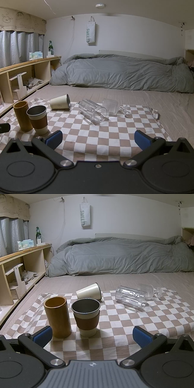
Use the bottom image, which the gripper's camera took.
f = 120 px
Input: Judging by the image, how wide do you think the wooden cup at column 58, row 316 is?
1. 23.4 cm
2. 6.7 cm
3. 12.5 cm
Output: 2. 6.7 cm
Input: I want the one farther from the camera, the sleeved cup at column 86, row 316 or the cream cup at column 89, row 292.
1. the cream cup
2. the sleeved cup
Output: 1. the cream cup
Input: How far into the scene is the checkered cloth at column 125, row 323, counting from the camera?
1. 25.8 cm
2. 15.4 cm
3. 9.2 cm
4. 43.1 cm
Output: 4. 43.1 cm
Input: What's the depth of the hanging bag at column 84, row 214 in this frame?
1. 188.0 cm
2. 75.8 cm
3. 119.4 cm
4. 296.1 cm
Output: 3. 119.4 cm
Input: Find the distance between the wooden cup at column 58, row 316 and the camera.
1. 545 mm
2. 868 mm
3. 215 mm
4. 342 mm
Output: 4. 342 mm
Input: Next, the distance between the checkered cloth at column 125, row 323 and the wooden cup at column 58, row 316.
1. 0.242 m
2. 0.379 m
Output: 1. 0.242 m
